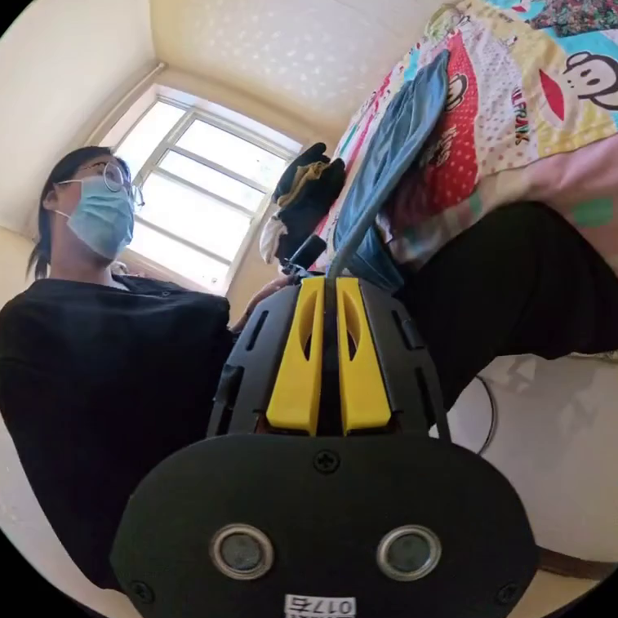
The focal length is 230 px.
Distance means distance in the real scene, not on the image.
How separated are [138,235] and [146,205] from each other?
28.9 cm

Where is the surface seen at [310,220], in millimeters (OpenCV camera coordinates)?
(4, -370, 908)

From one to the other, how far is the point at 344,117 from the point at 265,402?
2.317 metres

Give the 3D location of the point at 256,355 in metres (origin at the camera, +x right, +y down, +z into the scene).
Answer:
(-0.019, 0.017, 0.080)

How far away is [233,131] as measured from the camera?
1.807m

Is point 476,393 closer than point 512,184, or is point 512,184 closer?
point 512,184

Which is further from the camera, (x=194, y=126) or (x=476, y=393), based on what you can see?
(x=194, y=126)

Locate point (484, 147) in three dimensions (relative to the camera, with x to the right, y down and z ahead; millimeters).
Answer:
(229, -207, 193)

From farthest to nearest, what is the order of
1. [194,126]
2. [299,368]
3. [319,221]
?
[194,126] → [319,221] → [299,368]

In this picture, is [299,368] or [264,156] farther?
[264,156]

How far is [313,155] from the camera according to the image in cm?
86.1

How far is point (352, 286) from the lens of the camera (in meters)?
0.108

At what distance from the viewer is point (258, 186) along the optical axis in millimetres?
1907

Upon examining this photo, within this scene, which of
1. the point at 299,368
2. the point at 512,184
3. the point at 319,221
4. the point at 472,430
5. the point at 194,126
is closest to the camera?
the point at 299,368

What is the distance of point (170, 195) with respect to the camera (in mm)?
1698

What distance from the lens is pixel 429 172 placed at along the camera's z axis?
0.977 feet

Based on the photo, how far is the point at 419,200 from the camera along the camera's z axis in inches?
12.32

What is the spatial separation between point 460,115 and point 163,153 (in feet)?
8.102

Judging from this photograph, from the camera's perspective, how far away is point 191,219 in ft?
5.784

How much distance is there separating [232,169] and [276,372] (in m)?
2.333

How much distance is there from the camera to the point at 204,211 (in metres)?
1.795

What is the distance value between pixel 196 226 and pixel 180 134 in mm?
1076

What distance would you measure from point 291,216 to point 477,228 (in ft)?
2.651
